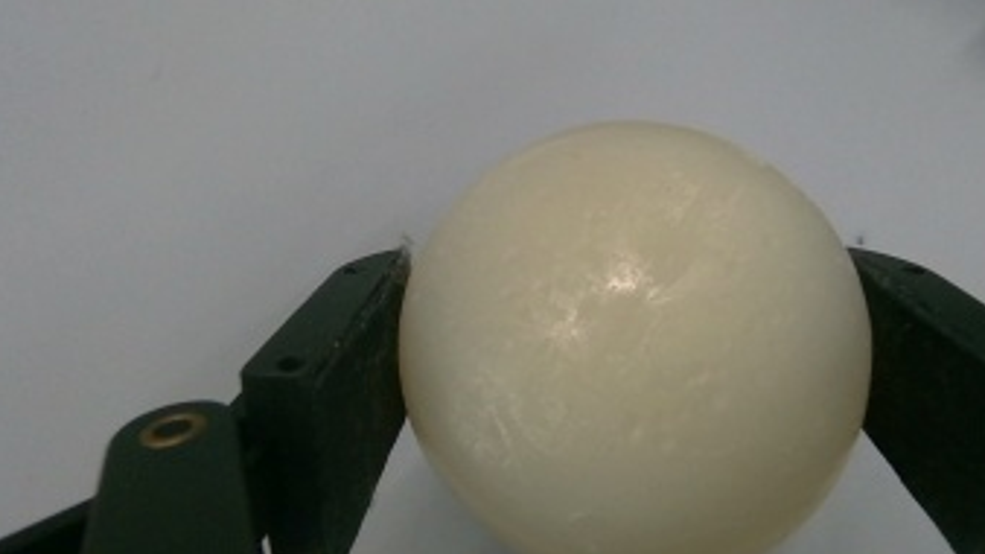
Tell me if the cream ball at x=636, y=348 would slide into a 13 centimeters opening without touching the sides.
yep
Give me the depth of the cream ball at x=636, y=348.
about 7.2 centimeters
